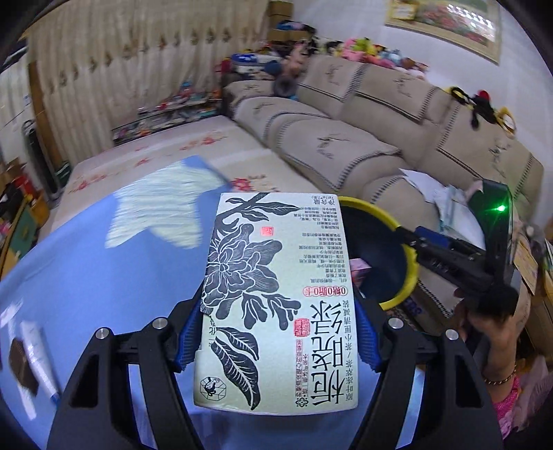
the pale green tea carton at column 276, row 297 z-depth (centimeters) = 8.8
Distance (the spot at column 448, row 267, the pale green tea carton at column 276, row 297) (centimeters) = 19.2
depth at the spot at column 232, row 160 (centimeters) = 138.6
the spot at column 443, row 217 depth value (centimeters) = 62.7
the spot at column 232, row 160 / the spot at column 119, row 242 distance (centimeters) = 125.4
